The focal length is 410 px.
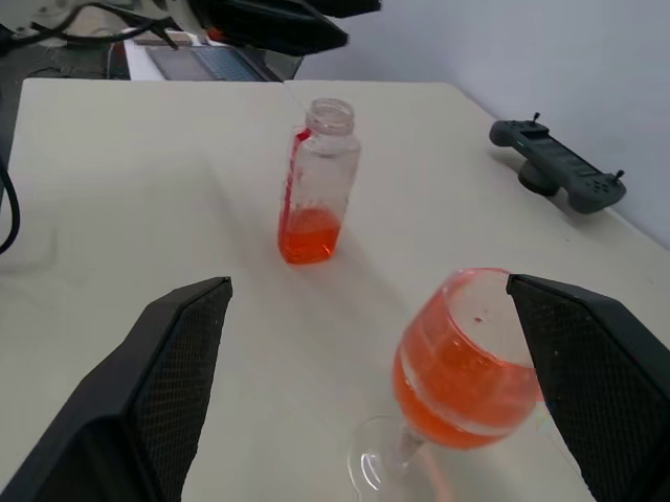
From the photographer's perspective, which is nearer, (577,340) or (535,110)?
(577,340)

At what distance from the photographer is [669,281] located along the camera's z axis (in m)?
0.508

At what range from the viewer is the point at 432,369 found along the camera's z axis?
177 millimetres

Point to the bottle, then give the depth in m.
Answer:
(313,192), 0.346 m

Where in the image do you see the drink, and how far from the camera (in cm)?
(461,381), 16.7 cm

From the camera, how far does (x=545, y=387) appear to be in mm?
88

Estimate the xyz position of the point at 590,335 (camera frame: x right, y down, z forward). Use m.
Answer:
(0.047, 0.015, 0.073)

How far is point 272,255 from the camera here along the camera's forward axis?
1.330 feet

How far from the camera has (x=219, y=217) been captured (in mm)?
430

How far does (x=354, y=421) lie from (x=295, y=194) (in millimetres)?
184

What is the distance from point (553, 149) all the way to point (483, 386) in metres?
0.553

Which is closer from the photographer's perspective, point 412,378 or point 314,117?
point 412,378

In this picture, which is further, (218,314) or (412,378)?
(412,378)

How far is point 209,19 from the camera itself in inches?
9.07

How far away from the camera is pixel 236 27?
228 mm

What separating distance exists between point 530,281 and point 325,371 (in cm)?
24.9

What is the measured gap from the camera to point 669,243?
0.558 metres

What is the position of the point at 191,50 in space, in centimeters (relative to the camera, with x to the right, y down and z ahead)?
(-36.4, -53.1, 108.1)

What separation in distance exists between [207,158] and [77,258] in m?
0.201
